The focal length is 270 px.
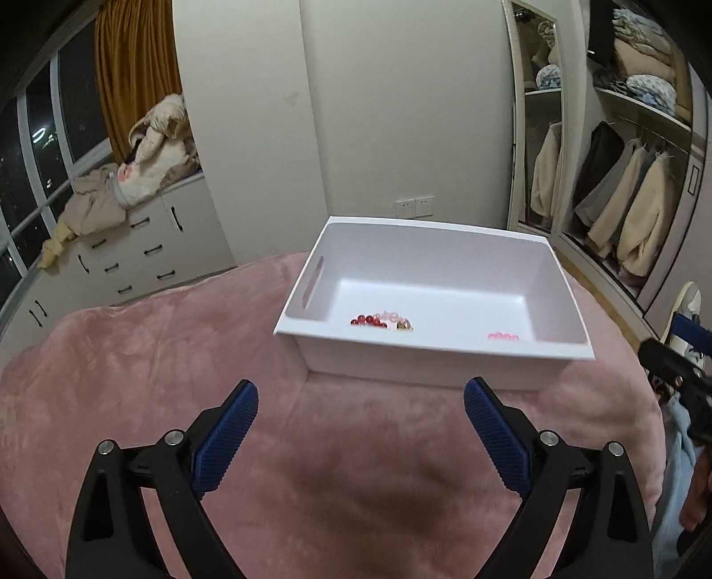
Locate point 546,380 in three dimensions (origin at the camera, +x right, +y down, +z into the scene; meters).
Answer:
(0.199, 0.077, 0.235)

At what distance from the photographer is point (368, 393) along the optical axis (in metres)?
0.27

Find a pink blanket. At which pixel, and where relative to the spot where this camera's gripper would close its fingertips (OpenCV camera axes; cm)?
[133, 379], offset (-33.2, 7.1, 16.1)

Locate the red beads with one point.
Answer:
(369, 321)

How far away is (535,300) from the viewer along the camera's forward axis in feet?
1.02

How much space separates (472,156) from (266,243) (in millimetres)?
935

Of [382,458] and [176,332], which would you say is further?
[176,332]

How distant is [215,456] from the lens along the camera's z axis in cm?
6.9

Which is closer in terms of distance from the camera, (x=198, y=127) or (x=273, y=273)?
(x=273, y=273)

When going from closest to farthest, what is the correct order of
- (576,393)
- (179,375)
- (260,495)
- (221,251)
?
(260,495)
(576,393)
(179,375)
(221,251)

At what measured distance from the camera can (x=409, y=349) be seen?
0.23 m

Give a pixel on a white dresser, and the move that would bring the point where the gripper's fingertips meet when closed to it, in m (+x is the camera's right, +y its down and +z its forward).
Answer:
(133, 249), offset (-1.199, -0.345, 0.933)

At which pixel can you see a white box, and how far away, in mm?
(445, 363), 235 mm

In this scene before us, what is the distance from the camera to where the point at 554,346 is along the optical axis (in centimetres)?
18.5

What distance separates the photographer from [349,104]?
76.5 cm

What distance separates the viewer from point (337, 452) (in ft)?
0.75

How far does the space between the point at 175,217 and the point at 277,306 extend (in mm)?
1101

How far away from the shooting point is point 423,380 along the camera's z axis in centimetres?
26.9

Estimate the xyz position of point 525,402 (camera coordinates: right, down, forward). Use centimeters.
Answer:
(18.3, 10.4, 24.8)

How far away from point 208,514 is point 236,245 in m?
0.91

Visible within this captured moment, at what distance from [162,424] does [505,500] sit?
38.7 centimetres
